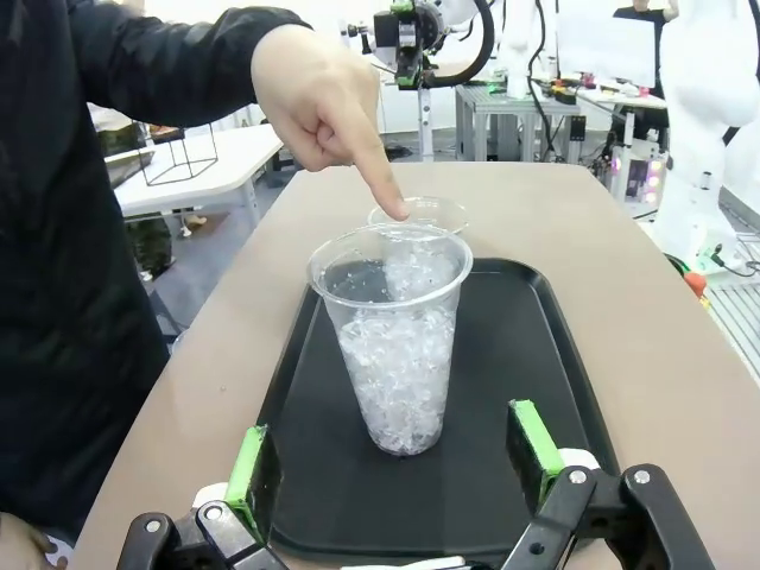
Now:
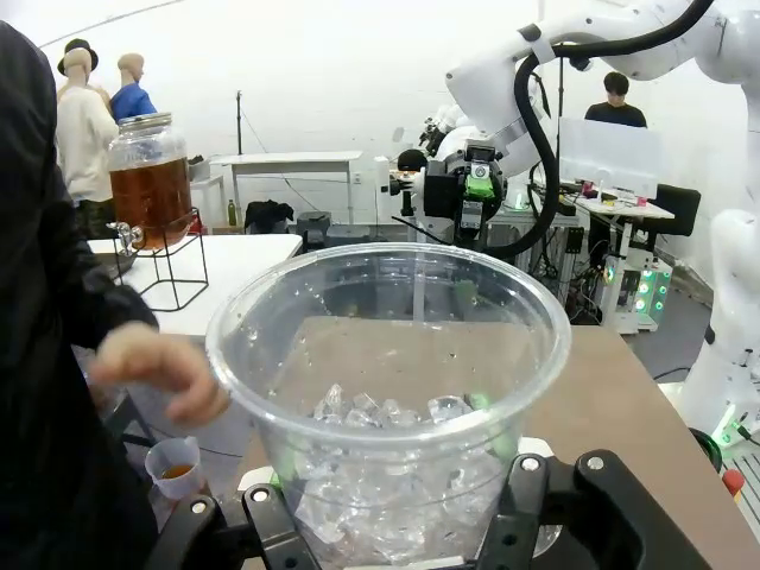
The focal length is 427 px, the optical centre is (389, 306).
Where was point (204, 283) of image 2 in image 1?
[214, 159]
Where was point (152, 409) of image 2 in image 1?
[181, 313]
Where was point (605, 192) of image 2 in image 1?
[606, 85]
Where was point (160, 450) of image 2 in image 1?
hidden
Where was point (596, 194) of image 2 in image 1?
[596, 85]
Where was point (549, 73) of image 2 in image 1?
out of view
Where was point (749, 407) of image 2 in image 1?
[723, 239]
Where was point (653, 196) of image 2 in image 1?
[651, 85]
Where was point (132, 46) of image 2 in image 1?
out of view
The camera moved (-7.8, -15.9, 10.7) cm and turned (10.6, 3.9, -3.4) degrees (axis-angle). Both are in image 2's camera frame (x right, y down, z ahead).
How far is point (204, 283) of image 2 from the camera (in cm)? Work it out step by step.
In image 1: (214, 159)
Lens distortion: too large to triangulate
Depth ~ 86.7 cm
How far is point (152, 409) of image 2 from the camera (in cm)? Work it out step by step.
In image 1: (181, 313)
Lens distortion: too large to triangulate
Depth ~ 180.8 cm
